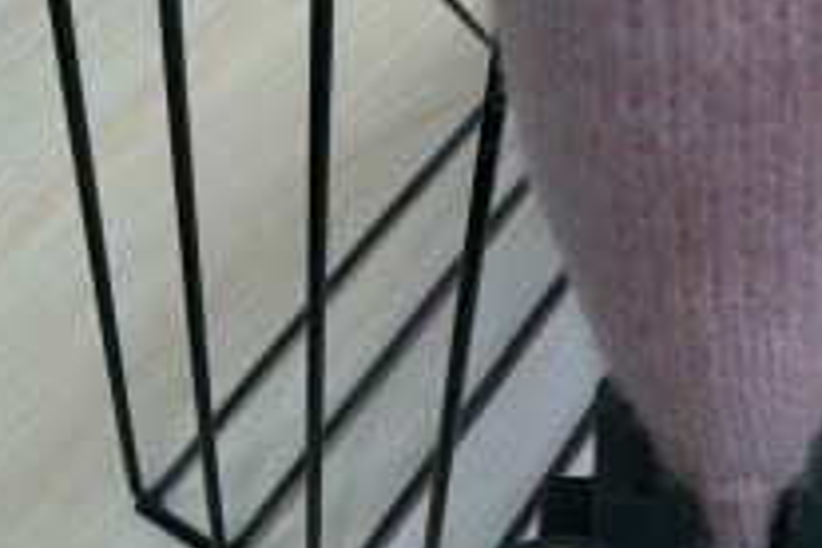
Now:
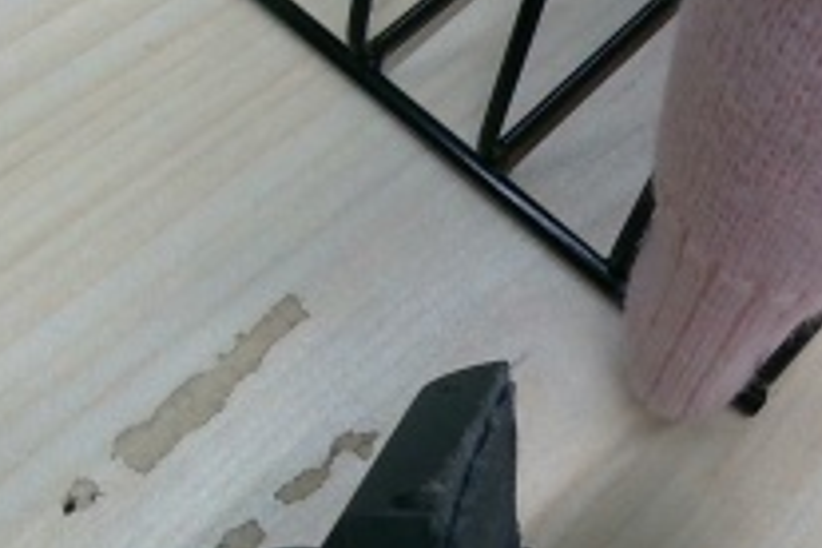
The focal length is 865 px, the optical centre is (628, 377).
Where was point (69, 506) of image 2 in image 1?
out of view
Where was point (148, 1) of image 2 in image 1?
out of view
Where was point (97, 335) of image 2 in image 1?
out of view
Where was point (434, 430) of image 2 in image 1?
on the gripper
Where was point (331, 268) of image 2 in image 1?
out of view
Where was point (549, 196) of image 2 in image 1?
out of view
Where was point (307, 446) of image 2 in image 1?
out of view
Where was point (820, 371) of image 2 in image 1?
out of view
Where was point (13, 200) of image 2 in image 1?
out of view
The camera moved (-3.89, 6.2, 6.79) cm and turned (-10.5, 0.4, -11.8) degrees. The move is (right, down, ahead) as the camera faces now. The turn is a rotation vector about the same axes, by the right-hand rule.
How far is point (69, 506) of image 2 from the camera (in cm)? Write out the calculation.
In image 1: out of view, so can't triangulate
Depth by eye ≈ 13.9 cm
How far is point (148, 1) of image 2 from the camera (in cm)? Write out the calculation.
In image 1: out of view, so can't triangulate
Depth by eye ≈ 16.6 cm
